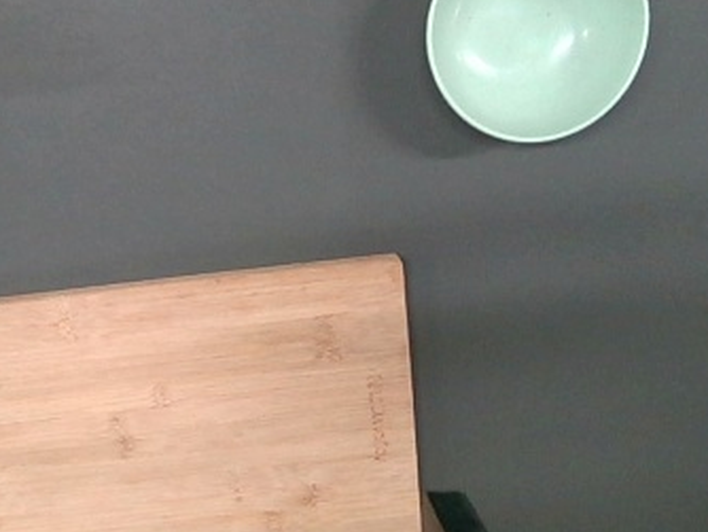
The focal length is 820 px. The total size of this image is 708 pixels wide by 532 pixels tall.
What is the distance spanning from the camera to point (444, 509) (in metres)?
0.144

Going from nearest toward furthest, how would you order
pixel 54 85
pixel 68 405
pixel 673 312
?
1. pixel 54 85
2. pixel 68 405
3. pixel 673 312

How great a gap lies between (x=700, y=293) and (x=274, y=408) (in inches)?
12.48

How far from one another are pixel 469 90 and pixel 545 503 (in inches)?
12.79

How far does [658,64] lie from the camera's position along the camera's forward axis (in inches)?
22.84

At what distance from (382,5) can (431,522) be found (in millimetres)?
452

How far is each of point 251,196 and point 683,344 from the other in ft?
1.096

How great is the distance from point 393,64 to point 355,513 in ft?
1.084

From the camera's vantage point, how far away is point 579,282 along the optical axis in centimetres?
61.5

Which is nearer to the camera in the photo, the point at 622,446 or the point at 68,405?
the point at 68,405

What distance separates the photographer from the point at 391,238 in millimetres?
587

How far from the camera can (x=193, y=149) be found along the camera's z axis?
1.811 ft

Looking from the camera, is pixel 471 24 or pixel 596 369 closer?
pixel 471 24

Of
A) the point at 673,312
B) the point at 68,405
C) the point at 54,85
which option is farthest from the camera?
the point at 673,312

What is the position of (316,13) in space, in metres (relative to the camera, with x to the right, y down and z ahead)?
(-0.025, -0.167, 0.539)

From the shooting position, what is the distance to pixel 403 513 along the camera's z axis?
2.083 ft

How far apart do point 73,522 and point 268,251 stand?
0.254 meters

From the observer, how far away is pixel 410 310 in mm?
603

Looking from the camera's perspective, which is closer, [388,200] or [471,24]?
[471,24]

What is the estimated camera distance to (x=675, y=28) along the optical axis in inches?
22.64

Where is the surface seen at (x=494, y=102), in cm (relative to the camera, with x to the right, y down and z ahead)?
(9.0, -10.7, 54.8)

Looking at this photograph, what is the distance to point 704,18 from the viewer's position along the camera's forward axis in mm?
576

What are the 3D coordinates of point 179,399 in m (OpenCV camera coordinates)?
(-0.127, 0.096, 0.585)
